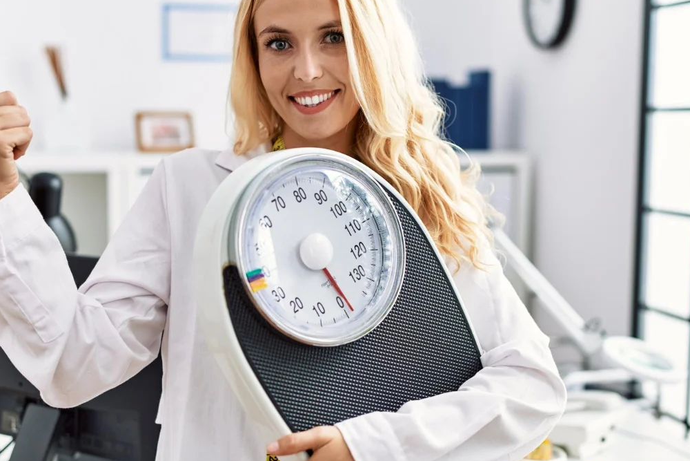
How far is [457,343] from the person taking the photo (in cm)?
100

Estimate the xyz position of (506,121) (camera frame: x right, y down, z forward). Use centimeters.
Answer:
(61, -41, 322)

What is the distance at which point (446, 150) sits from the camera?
4.26ft

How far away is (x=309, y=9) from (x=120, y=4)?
2.09 meters

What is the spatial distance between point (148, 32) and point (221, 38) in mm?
250

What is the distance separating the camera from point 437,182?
1187 millimetres

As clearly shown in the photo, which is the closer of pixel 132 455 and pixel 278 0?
pixel 278 0

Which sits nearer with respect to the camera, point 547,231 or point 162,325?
point 162,325

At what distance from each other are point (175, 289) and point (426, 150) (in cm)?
40

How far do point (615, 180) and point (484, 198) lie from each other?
4.60 ft

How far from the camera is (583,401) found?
75.5 inches

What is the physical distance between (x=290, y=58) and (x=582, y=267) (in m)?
1.87

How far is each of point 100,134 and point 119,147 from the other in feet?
0.25

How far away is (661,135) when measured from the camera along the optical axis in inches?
93.7

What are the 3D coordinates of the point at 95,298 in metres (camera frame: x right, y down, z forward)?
(-0.29, 0.08, 1.01)

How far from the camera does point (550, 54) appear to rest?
2.87 meters

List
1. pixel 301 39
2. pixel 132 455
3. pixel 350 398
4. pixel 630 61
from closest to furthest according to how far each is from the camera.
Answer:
pixel 350 398, pixel 301 39, pixel 132 455, pixel 630 61

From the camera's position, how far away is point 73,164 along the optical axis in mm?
2722

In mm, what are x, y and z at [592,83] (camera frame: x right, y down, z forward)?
(765, -452, 2623)

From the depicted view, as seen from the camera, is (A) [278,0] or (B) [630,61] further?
(B) [630,61]

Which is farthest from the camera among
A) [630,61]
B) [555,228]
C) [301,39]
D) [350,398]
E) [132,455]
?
[555,228]

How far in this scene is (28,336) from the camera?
3.03 ft

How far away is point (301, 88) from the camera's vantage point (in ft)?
3.59
